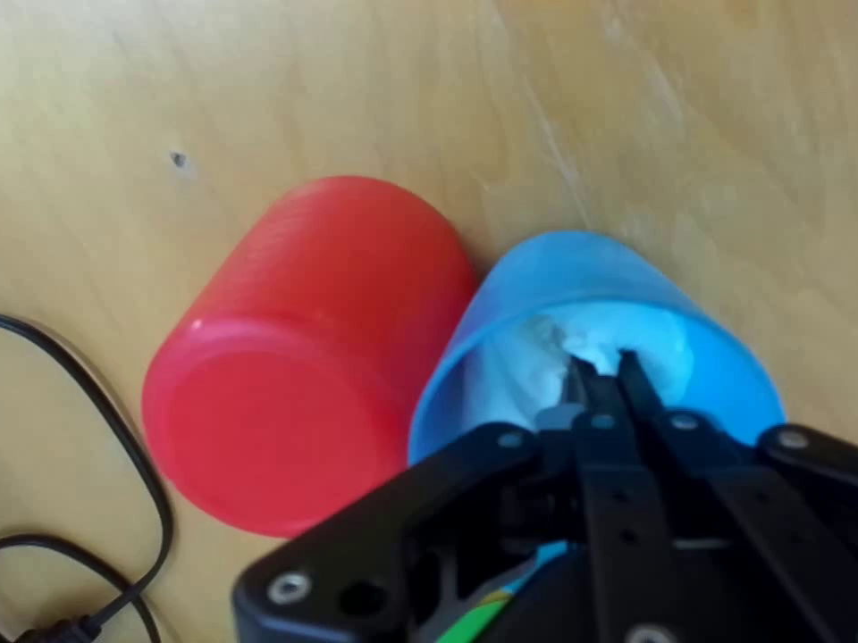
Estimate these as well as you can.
**Question:** As the image shows it, is the red cup left or right of the white tissue?
**Answer:** Left

**Question:** Is the red cup over 30 mm across? (yes/no)
**Answer:** Yes

